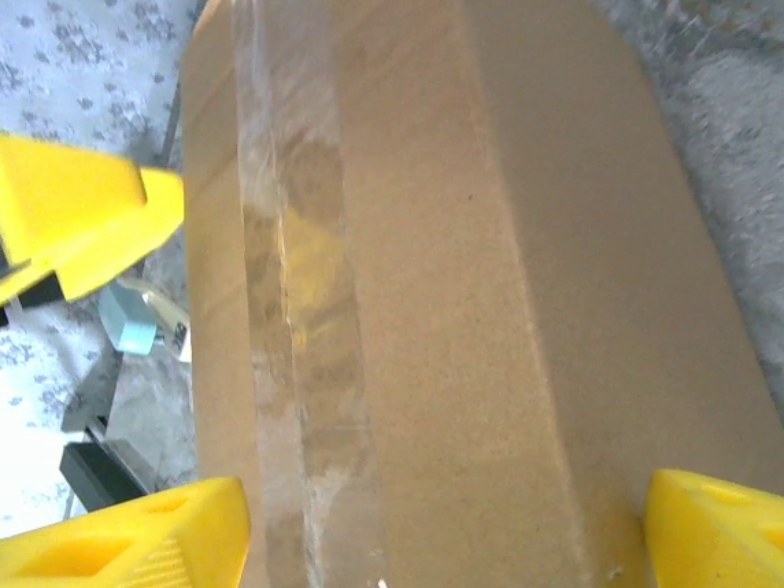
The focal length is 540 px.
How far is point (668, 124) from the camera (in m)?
0.250
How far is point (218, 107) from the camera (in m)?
0.186
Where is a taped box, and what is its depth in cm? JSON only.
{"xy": [468, 322], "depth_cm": 10.1}
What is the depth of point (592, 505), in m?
0.086
